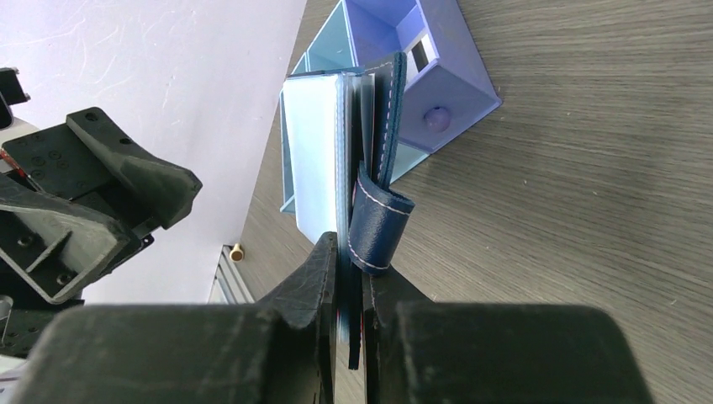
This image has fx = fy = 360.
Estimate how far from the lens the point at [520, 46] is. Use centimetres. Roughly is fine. 27 centimetres
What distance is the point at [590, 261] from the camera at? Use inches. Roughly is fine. 8 inches
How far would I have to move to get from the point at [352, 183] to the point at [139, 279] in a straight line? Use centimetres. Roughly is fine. 76 centimetres
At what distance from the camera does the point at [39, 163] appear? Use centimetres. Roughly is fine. 23 centimetres
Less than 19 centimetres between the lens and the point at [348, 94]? yes
